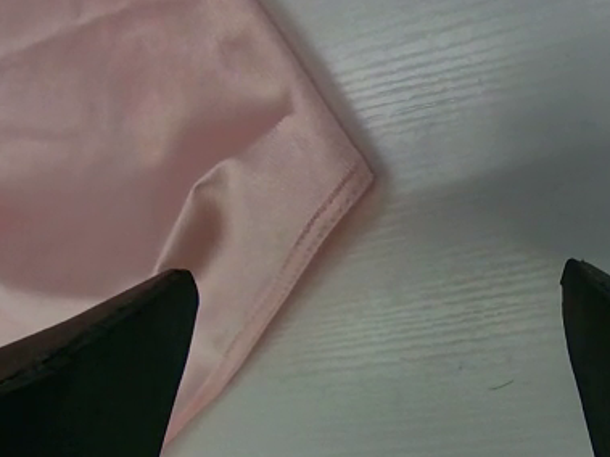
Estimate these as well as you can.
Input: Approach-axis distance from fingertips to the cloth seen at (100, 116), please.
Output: Approximately 9.6 cm
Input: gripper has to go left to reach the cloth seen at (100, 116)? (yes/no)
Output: Yes
